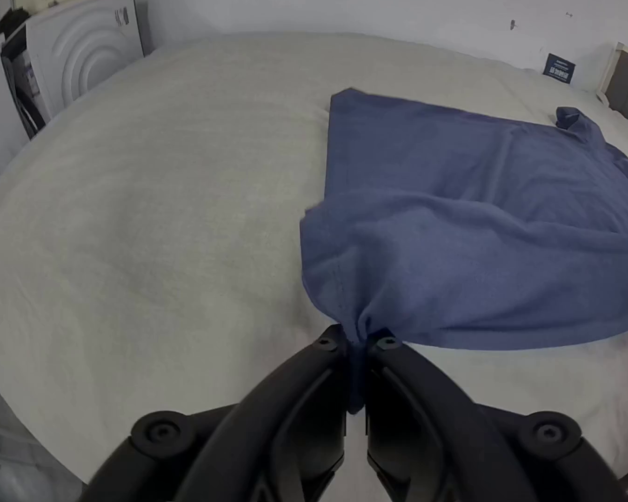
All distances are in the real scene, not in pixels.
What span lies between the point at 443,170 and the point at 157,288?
0.284 meters

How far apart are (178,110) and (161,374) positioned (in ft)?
1.218

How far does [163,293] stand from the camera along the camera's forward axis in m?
0.190

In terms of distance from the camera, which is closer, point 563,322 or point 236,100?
point 563,322

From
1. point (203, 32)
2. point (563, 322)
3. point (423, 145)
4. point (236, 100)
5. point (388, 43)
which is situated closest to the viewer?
point (563, 322)

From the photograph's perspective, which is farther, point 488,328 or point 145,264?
point 145,264

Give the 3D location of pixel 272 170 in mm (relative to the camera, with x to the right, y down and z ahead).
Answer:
(-43, -80, 258)

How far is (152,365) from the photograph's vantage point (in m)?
0.159

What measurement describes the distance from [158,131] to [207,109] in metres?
0.079

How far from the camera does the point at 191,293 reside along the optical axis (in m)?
0.190

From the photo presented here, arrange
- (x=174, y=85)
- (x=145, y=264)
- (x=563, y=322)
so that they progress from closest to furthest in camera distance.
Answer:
1. (x=563, y=322)
2. (x=145, y=264)
3. (x=174, y=85)

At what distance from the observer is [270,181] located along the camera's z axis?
0.250m

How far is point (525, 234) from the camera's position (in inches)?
7.22

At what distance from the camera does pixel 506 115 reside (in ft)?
1.121

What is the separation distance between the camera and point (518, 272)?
0.167m

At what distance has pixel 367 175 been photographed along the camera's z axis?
0.790 ft

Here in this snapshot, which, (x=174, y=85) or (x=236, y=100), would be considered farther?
(x=174, y=85)

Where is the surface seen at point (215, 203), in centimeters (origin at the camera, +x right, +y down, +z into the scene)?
(-9.3, -4.2, 23.7)

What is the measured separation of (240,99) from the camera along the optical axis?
1.155 feet

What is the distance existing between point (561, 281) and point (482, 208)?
99mm

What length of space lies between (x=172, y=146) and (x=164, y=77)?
350 mm

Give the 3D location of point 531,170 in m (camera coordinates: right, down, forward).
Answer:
(0.262, -0.089, 0.236)

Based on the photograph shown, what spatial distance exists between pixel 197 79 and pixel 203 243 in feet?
1.364
